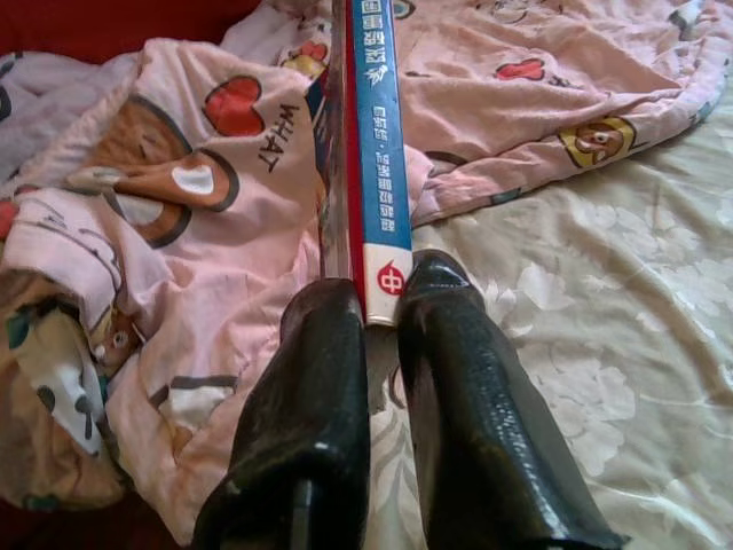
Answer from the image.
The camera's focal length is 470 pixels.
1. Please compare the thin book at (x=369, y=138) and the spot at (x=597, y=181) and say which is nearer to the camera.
The thin book at (x=369, y=138).
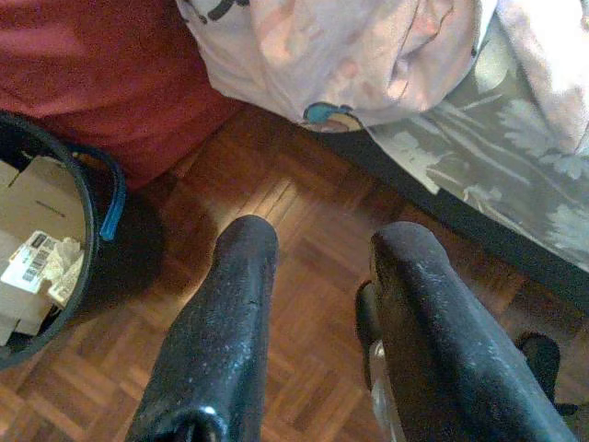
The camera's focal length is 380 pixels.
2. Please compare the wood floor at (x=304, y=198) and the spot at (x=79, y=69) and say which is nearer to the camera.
The spot at (x=79, y=69).
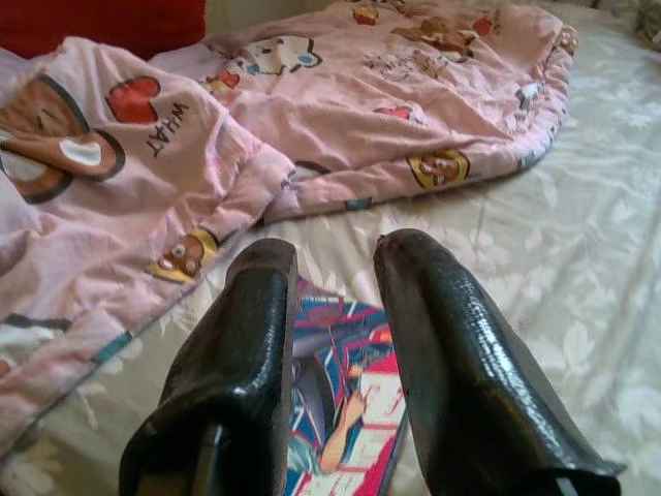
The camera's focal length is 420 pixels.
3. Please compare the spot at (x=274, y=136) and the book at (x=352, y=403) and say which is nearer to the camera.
The book at (x=352, y=403).
